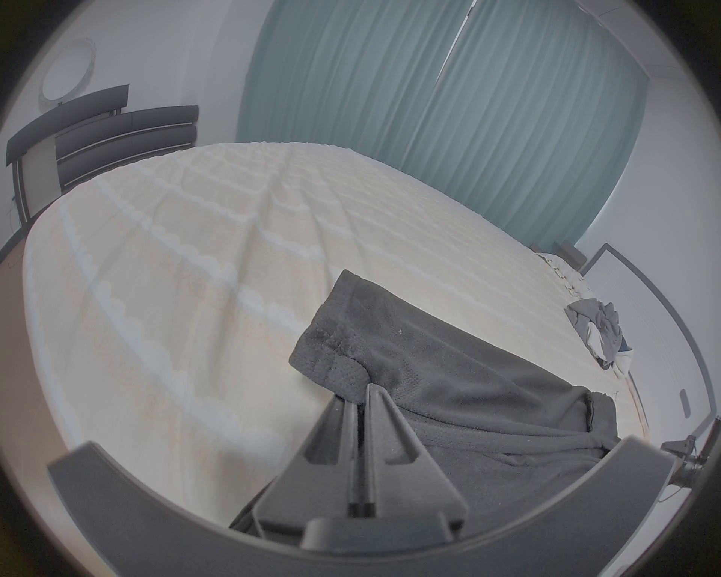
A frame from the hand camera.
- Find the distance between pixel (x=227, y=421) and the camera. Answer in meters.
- Approximately 0.075 m
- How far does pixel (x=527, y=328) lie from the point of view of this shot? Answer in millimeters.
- Approximately 251 mm
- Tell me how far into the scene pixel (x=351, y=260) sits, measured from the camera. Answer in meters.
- Approximately 0.206 m
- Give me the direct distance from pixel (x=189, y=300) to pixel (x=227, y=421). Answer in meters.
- Approximately 0.085 m
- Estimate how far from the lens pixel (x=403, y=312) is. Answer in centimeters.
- Approximately 15.1 cm
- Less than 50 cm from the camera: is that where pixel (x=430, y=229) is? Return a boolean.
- True
